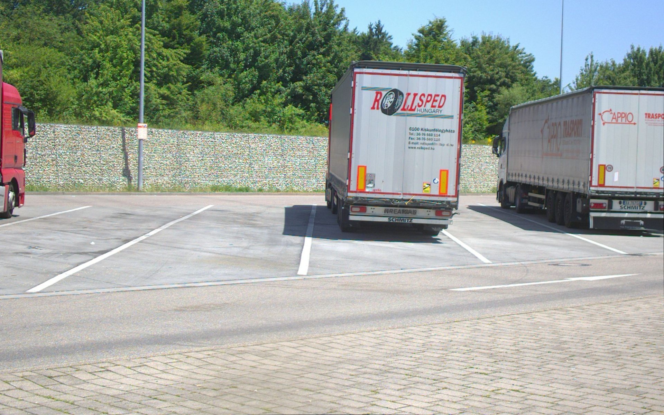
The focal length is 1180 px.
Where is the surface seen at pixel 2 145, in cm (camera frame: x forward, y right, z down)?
(2761, -762, -133)

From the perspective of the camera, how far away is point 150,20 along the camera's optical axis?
55228 millimetres

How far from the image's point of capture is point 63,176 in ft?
150

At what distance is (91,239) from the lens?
2400cm

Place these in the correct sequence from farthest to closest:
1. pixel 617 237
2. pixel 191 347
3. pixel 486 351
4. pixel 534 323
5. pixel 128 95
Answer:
pixel 128 95, pixel 617 237, pixel 534 323, pixel 191 347, pixel 486 351

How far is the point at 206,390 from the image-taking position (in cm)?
772

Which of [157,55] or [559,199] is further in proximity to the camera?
[157,55]

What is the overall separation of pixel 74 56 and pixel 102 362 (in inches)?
1706

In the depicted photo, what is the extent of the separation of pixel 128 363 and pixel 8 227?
727 inches

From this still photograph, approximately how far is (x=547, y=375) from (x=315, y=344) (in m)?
2.00

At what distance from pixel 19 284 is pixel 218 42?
41435 millimetres

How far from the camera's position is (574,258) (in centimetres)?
2415

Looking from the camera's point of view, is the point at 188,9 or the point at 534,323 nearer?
the point at 534,323

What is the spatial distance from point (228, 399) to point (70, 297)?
26.6 ft

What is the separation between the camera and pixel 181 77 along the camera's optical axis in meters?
53.5

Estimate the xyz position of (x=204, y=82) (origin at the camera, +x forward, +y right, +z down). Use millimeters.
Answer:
(55646, -5876, -5645)

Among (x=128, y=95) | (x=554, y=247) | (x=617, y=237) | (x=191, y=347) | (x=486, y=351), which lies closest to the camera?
(x=486, y=351)

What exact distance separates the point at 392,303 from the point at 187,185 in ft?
118

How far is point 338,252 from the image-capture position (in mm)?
23180

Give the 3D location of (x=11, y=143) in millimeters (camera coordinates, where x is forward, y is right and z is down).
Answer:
(28570, -7683, -1436)

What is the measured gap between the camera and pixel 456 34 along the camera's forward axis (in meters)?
70.0

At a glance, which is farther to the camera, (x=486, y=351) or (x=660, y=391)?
(x=486, y=351)

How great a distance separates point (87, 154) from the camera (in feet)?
153
